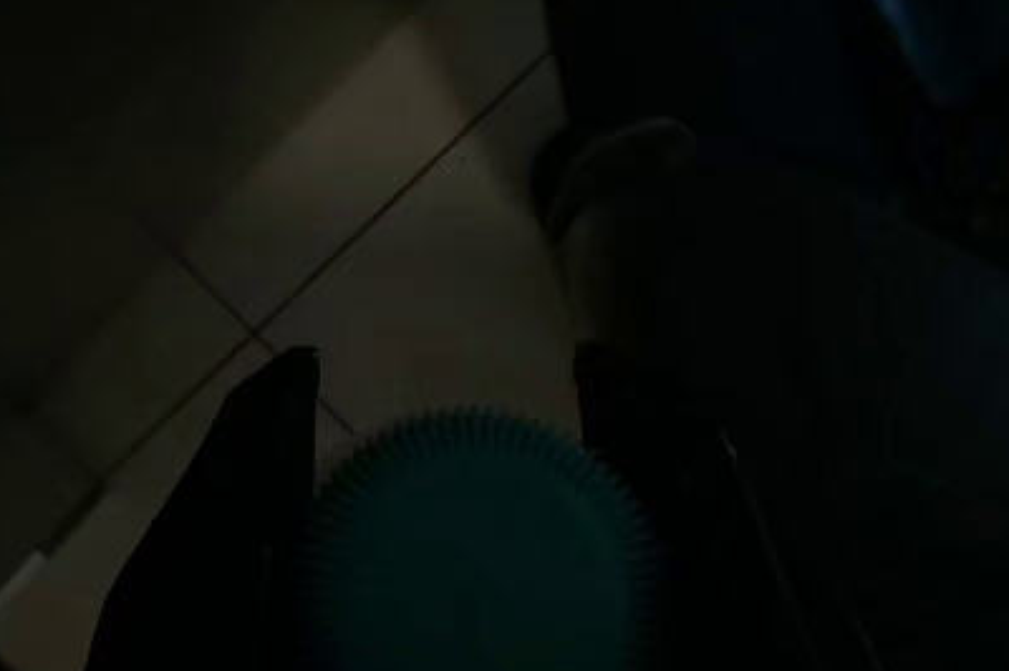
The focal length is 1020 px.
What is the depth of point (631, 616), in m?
0.076
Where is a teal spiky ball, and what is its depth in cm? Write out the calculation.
Pixel: (478, 548)
Opposite edges: (306, 604), (646, 619)
Size in the image = √((646 − 306)² + (619 − 604)²) = 340 px
Actual size ≈ 2.5 cm
Distance from the camera = focal length × actual size / size in the image = 1020 × 2.5 / 340 = 7.5 cm
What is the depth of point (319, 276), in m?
0.648
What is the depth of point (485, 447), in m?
0.081
